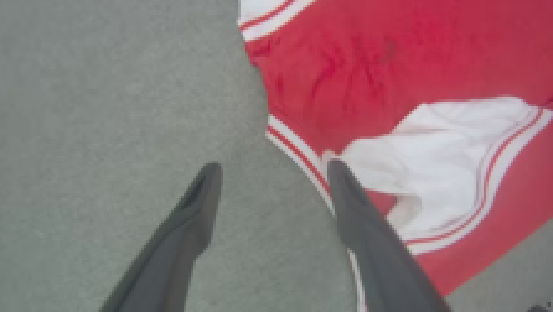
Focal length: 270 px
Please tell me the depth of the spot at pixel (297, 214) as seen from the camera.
18.9 centimetres

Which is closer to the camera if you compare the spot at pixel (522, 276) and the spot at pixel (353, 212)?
the spot at pixel (353, 212)

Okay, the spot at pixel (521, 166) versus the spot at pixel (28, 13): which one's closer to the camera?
the spot at pixel (521, 166)

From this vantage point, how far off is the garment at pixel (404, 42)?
19.2 centimetres

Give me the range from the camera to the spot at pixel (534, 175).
18.0 centimetres

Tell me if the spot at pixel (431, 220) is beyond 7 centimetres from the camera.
yes

